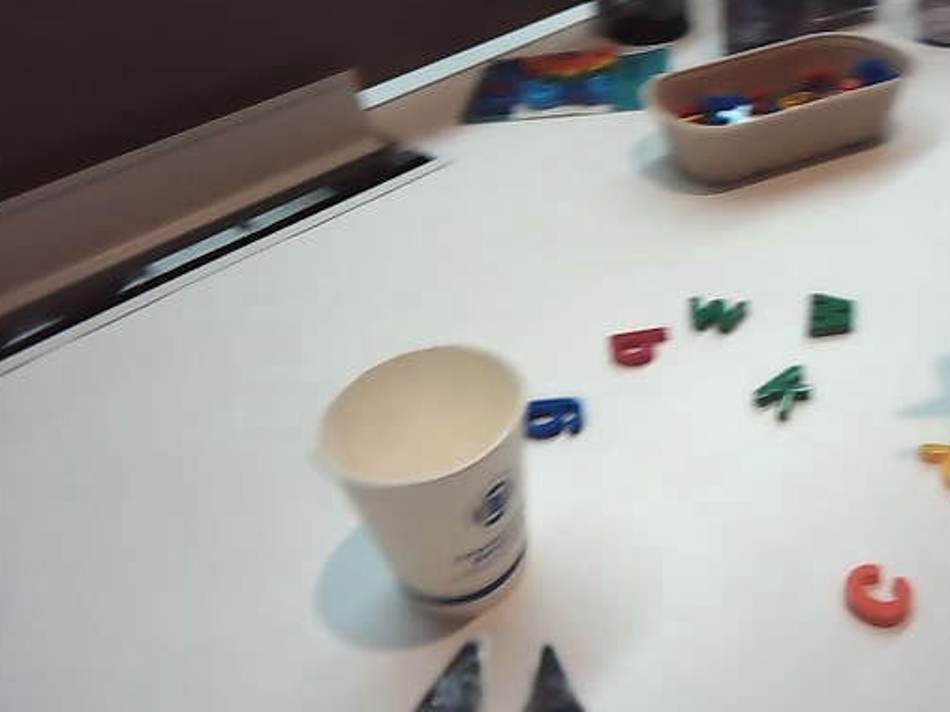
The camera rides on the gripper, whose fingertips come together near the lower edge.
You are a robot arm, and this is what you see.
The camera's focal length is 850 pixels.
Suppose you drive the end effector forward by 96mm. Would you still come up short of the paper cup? yes
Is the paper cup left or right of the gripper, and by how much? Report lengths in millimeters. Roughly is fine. 60mm to the left
